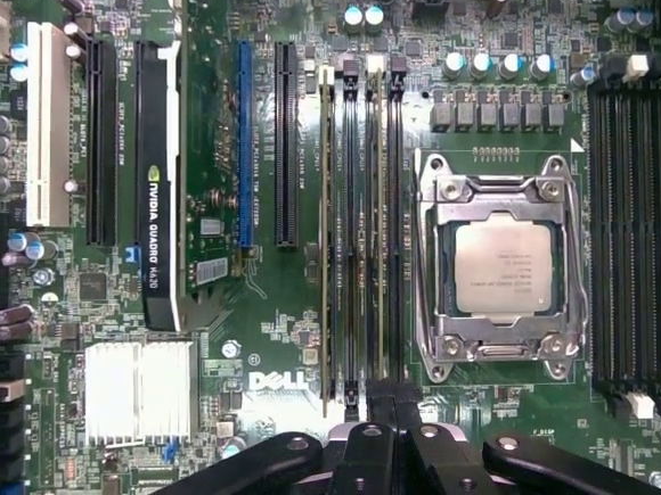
Against the long black card located at <157, 176>, in depth from the camera, the ram located at <370, 234> is farther.
Sliding the motherboard located at <275, 291> over to the finned silver heatsink located at <138, 386> would move it in the image in this vertical direction: down.
the CPU located at <504, 269> is the destination; in depth from the camera, the long black card located at <157, 176> goes farther
Taking the ram located at <370, 234> as reference, the finned silver heatsink located at <138, 386> appears on the left side in the photo.
The way the ram located at <370, 234> must go, vertically in the frame, to land at the finned silver heatsink located at <138, 386> is down.
In this photo, the way the ram located at <370, 234> must go, left or right, to reach the long black card located at <157, 176> is left.
